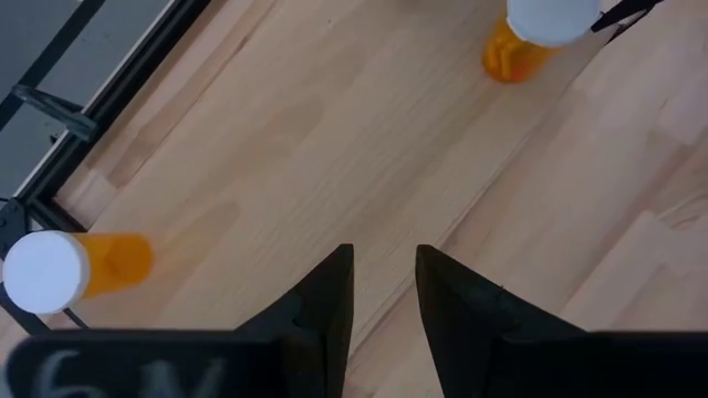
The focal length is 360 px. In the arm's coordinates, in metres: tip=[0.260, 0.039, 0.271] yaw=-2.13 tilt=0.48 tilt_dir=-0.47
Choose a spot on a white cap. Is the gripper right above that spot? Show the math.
White cap: pixel (48, 265)
Going straight down, the gripper lands at: (382, 255)
Gap right in the picture ≈ -0.182 m
Gap up in the picture ≈ -0.004 m
Picture right, in the arm's axes = (cos(yaw), sin(yaw)) = (cos(-2.13), sin(-2.13)) = (-0.531, -0.848)
Picture up, in the arm's axes = (-sin(yaw), cos(yaw)) = (0.848, -0.531)
Move = gap right · picture right + gap up · picture up = -0.182 · (-0.531, -0.848) + (-0.004) · (0.848, -0.531) = (0.093, 0.156) m
Goal = tip + move = (0.260, 0.039) + (0.093, 0.156) = (0.353, 0.195) m
Distance to move = √(0.093² + 0.156²) = 0.182 m
Lined up (within 0.02 m)? 0.182 ≥ 0.02, so no
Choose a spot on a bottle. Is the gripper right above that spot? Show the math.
Bottle: pixel (542, 25)
Going straight down, the gripper lands at: (382, 255)
Gap right in the picture ≈ 0.081 m
Gap up in the picture ≈ 0.116 m
Picture right, in the arm's axes = (cos(yaw), sin(yaw)) = (cos(-2.13), sin(-2.13)) = (-0.531, -0.848)
Picture up, in the arm's axes = (-sin(yaw), cos(yaw)) = (0.848, -0.531)
Move = gap right · picture right + gap up · picture up = 0.081 · (-0.531, -0.848) + 0.116 · (0.848, -0.531) = (0.055, -0.130) m
Goal = tip + move = (0.260, 0.039) + (0.055, -0.130) = (0.315, -0.091) m
Distance to move = √(0.055² + (-0.130)²) = 0.141 m
Lined up (within 0.02 m)? 0.141 ≥ 0.02, so no
